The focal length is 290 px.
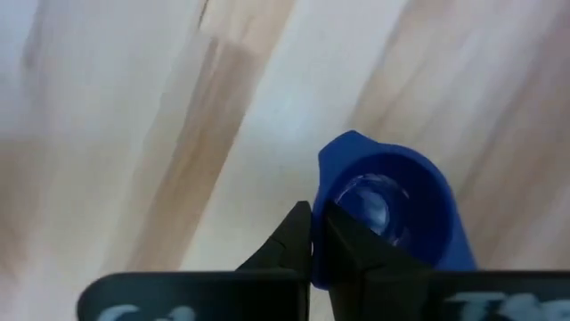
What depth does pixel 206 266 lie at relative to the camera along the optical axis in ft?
0.476

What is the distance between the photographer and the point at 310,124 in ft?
0.422

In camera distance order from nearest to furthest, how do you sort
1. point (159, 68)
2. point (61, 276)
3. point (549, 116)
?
point (549, 116) → point (159, 68) → point (61, 276)

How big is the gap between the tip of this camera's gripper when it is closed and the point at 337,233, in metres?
0.032

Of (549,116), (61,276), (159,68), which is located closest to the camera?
(549,116)

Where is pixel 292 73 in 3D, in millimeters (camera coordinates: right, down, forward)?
(2, -40, 129)

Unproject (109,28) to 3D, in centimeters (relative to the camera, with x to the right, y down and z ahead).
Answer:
(-9.1, -6.9, 14.6)

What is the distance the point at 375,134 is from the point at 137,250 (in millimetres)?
135

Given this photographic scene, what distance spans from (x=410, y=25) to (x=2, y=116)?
222 millimetres

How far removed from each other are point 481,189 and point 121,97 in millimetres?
173

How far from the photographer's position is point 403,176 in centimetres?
11.6

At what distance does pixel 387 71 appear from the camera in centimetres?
12.0

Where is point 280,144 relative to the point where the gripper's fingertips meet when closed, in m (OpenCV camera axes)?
(-0.014, -0.027, 0.023)

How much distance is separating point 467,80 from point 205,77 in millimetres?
114

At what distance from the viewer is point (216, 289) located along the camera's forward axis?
0.116ft

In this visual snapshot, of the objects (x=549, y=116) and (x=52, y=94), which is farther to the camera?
(x=52, y=94)

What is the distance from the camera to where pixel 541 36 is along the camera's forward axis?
108 mm

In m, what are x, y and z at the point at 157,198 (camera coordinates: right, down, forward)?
(-0.067, 0.018, 0.148)

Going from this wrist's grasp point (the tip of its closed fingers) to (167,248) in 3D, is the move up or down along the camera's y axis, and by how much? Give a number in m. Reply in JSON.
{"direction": "down", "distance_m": 0.025}

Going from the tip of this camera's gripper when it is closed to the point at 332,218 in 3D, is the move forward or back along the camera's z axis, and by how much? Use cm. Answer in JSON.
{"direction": "back", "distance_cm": 2.2}

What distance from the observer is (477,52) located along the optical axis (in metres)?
0.113

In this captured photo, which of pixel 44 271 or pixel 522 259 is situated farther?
pixel 44 271

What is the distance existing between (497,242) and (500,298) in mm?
101

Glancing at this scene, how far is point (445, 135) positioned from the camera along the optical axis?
4.63 inches

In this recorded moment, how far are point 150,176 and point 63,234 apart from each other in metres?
0.067

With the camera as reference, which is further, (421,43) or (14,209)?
(14,209)

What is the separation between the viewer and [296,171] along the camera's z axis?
132 mm
